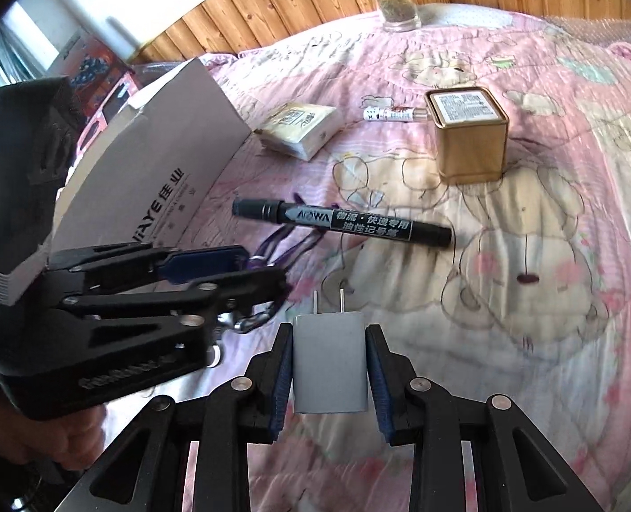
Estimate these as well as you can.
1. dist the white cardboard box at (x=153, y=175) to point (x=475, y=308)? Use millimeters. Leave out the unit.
274
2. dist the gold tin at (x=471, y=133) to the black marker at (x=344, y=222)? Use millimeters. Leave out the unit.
94
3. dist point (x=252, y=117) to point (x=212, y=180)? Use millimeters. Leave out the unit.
116
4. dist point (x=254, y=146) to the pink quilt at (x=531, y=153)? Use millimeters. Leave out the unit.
272
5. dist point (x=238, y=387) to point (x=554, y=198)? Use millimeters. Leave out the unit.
205
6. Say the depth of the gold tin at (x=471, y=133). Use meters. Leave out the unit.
0.129
